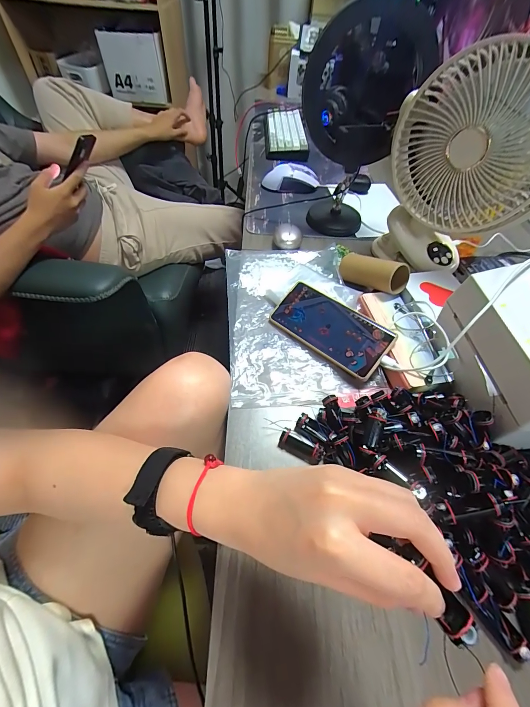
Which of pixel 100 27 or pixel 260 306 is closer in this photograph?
pixel 260 306

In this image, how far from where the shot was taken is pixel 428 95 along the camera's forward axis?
397 millimetres

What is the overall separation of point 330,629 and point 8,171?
118.6 cm

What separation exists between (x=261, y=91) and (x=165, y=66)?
0.78m

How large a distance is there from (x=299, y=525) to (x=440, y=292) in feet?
1.33

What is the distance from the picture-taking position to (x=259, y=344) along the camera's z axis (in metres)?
0.42

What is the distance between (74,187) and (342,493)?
0.86 m

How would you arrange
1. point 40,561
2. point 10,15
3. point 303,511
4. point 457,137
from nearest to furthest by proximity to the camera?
point 303,511 → point 40,561 → point 457,137 → point 10,15

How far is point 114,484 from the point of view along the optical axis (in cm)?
26.1

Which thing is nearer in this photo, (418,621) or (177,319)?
(418,621)

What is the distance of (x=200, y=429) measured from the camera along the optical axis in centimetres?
32.8

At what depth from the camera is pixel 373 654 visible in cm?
24.6

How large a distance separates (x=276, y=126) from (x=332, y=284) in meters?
0.73

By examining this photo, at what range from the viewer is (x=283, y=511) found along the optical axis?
0.598 feet

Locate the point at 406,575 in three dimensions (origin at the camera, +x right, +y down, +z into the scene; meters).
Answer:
(0.069, 0.108, 0.149)

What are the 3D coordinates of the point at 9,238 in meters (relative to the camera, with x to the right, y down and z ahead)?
(-0.557, -0.250, 0.668)

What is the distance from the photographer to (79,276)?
2.313 feet

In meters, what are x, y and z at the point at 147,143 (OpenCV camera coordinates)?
(-0.439, -0.783, 1.142)

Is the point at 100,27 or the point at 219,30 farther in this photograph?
the point at 219,30

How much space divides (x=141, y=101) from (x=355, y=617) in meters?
1.98

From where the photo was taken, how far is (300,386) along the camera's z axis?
38.7cm

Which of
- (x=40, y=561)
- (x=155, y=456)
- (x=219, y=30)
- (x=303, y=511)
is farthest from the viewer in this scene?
(x=219, y=30)

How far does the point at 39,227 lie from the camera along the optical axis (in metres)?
0.67
